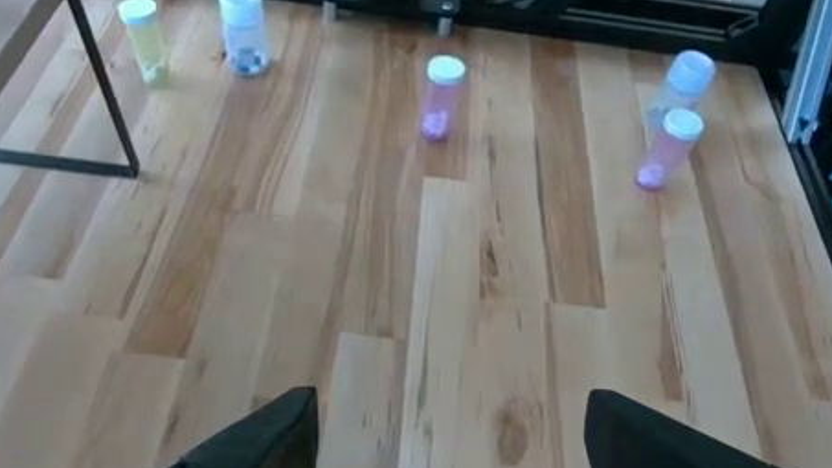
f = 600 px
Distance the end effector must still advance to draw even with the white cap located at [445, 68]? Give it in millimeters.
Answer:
Close to 365 mm.
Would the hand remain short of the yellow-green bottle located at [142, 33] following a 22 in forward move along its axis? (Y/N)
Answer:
N
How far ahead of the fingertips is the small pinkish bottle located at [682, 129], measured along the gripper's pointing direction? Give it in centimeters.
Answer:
Around 34.3 cm to go.
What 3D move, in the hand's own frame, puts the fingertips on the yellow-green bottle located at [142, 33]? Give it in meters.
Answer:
Move the gripper 0.210 m left, 0.102 m up and 0.385 m forward.
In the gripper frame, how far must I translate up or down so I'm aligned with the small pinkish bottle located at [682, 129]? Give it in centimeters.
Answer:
It's 3.6 cm up.
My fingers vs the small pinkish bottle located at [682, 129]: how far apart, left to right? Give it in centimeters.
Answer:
Should be 18.2 cm right.
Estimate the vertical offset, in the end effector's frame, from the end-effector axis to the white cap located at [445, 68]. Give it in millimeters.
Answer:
In the gripper's own frame, the vertical correction needed to align with the white cap located at [445, 68] is 76 mm up.
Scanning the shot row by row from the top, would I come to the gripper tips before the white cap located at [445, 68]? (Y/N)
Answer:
N.
